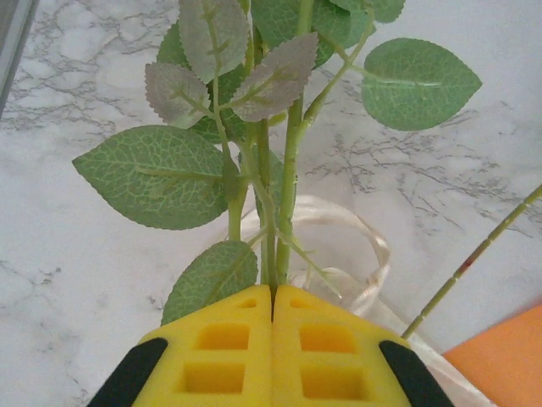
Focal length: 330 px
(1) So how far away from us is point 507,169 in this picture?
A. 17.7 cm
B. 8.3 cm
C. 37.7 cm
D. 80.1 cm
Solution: A
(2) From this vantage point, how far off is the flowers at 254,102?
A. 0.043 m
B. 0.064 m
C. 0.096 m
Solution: C
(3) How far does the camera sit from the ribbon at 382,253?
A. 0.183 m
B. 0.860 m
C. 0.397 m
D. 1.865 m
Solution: A
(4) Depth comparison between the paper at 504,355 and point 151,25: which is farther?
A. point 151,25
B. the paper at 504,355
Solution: A
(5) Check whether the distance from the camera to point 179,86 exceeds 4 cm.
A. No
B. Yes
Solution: B
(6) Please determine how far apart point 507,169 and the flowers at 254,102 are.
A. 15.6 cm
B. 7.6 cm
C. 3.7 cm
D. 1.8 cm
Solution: A
